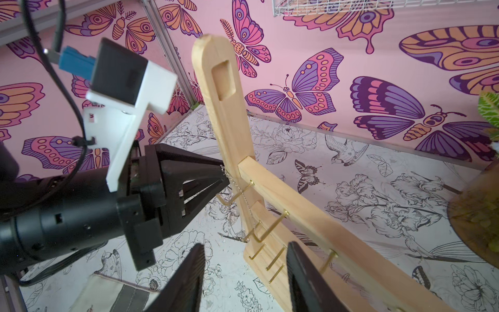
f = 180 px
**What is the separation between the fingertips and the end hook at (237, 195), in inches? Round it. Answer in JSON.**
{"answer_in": 4}

